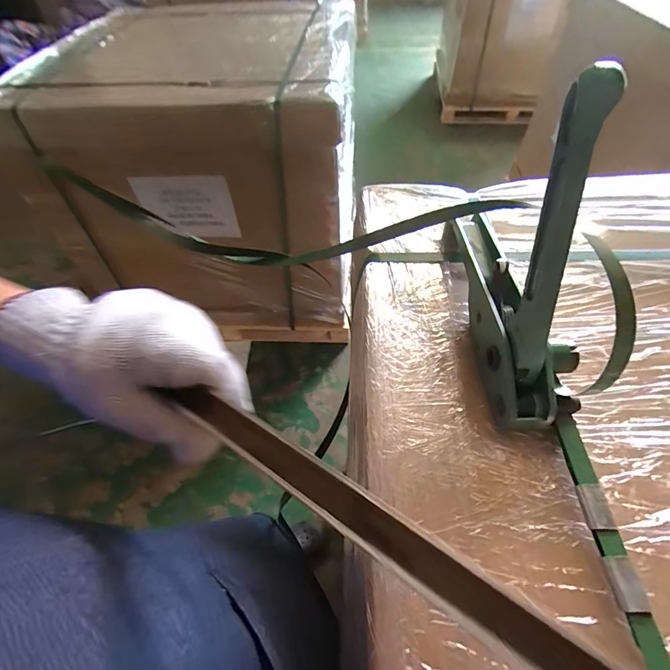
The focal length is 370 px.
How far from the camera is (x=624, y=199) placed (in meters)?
0.48

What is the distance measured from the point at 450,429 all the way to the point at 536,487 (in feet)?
0.25

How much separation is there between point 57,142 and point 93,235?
292 millimetres

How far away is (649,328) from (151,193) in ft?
3.68

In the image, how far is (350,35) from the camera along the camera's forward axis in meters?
1.17

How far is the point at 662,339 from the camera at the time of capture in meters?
0.36

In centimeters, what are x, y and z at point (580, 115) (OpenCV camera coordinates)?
(14.9, -13.4, 22.5)

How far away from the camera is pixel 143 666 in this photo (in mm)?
162

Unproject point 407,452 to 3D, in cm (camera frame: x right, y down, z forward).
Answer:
(6.0, 9.7, 30.4)

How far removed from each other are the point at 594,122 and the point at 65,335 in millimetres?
341

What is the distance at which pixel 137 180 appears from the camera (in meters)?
0.99

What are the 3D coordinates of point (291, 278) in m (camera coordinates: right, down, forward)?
(-0.157, -0.202, 1.334)

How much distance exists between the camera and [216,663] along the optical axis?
8.28 inches

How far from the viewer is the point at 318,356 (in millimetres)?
1540

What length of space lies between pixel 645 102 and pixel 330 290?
4.367 ft

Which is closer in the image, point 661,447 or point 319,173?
point 661,447

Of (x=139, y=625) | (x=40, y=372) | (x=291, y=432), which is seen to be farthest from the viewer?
(x=291, y=432)

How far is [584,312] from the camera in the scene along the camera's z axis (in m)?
0.37

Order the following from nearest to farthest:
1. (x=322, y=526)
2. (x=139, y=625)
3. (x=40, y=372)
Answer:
(x=139, y=625), (x=40, y=372), (x=322, y=526)

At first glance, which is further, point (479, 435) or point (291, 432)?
point (291, 432)

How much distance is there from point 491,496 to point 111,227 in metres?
1.19

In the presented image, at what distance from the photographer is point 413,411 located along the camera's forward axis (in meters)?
0.33

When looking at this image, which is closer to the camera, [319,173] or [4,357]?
[4,357]
